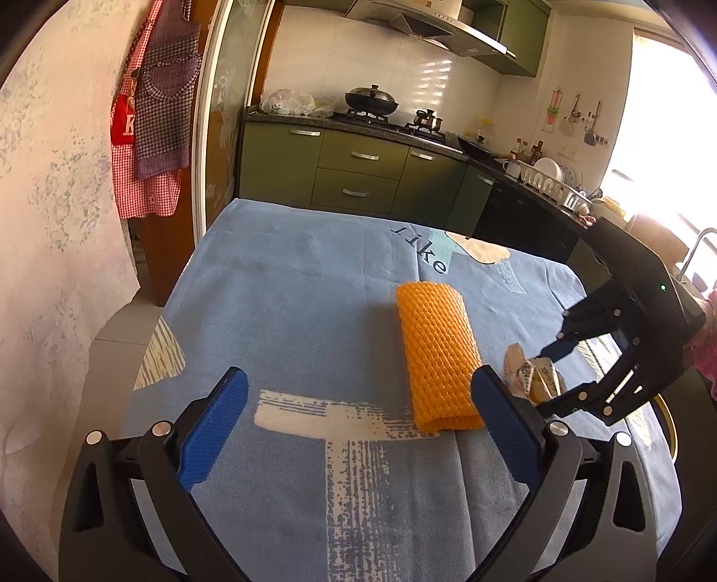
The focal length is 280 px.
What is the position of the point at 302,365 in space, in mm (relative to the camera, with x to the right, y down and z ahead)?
(-37, 49, 185)

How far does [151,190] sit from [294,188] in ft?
2.62

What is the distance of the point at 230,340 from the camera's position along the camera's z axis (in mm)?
186

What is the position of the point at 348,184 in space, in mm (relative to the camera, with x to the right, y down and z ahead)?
(-37, -592, 1394)

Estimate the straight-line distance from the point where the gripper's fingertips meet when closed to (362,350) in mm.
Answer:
79

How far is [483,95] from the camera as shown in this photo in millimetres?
1560

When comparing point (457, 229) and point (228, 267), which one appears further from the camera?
point (457, 229)

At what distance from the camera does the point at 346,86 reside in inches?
56.01

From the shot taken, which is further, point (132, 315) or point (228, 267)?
point (132, 315)

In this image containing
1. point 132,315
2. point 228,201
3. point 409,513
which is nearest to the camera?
point 409,513

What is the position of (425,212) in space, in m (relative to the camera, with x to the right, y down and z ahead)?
(0.420, -0.500, 1.585)

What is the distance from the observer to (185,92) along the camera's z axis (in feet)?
1.70

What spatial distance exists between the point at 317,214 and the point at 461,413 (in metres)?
0.29

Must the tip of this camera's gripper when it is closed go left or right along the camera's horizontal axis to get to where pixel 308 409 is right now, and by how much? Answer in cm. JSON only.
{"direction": "left", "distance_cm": 3.0}

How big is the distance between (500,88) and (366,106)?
4.112 ft

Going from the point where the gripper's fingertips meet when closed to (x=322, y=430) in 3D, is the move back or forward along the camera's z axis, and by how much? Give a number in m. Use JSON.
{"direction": "forward", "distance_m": 0.021}

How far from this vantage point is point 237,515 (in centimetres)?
9.8

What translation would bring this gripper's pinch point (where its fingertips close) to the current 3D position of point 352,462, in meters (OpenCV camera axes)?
(-0.002, 0.062, 0.008)

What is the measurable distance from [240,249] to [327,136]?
1.21m

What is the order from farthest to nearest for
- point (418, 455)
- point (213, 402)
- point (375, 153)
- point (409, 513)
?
point (375, 153) → point (418, 455) → point (409, 513) → point (213, 402)

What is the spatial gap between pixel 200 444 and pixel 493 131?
7.707ft

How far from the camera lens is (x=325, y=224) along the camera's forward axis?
32.2cm

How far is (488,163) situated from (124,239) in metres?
1.92

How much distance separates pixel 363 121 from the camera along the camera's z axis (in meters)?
1.38

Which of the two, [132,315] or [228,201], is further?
[228,201]

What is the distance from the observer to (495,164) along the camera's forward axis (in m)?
1.45

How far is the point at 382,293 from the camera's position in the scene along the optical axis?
0.872 feet
